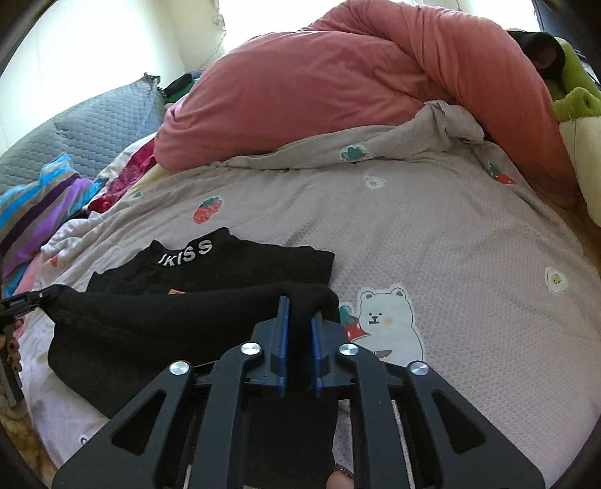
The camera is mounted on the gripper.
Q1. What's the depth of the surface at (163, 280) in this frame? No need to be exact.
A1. About 26 cm.

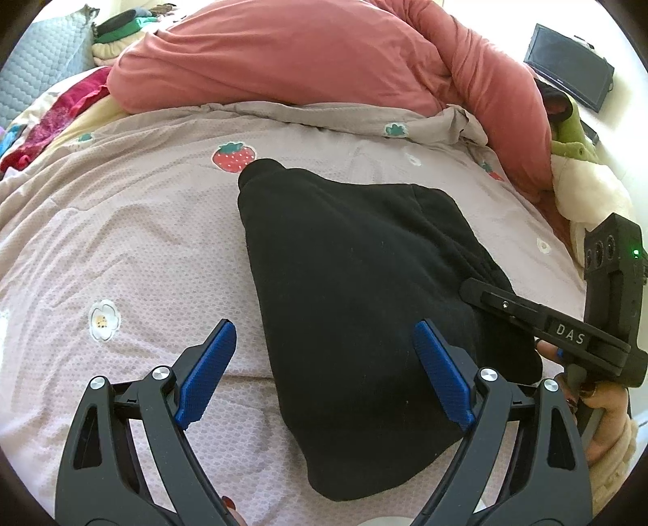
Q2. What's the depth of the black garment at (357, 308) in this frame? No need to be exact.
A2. About 13 cm.

